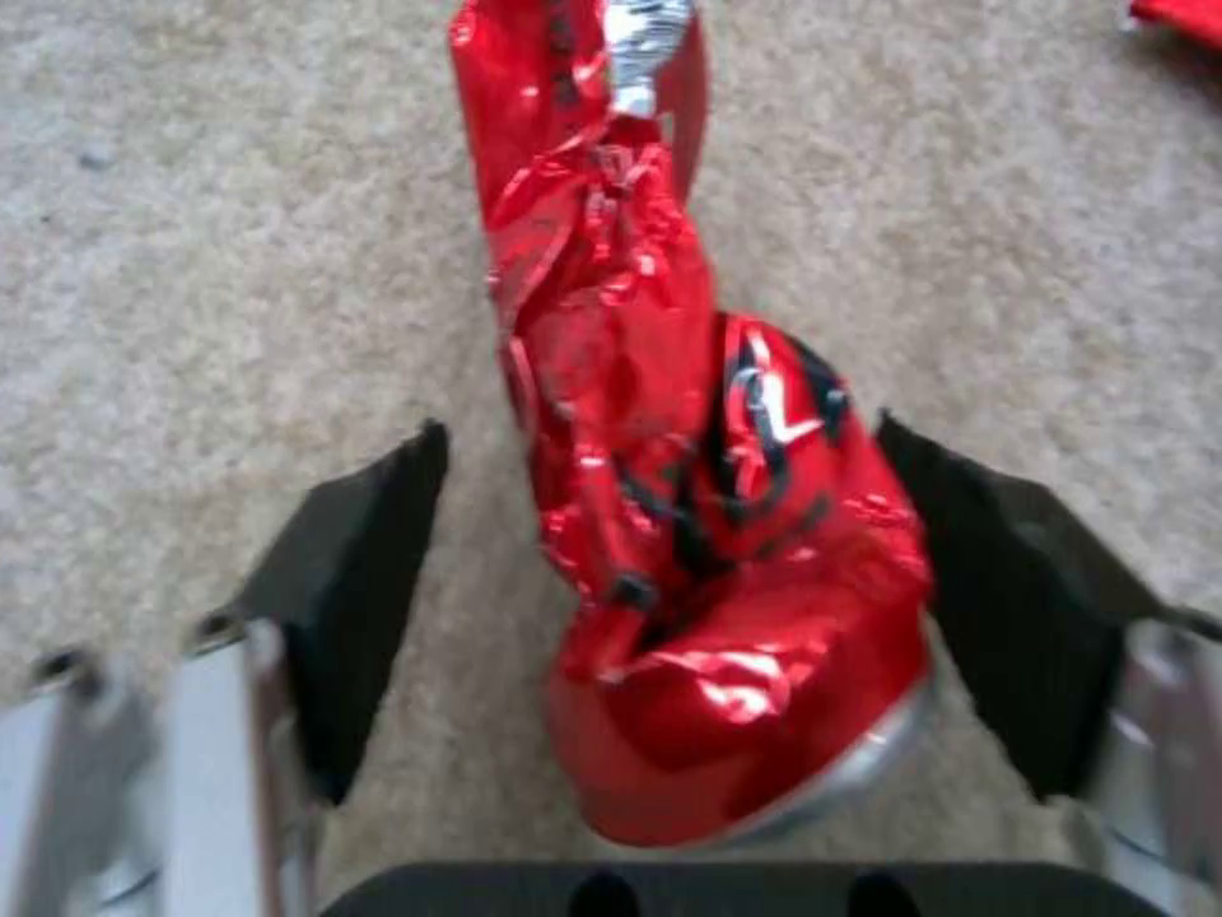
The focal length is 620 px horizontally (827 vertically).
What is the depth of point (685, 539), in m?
0.085
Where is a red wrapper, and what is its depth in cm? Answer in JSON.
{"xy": [732, 530], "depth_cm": 8.4}
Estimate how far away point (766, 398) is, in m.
0.090
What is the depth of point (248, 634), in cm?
7.3
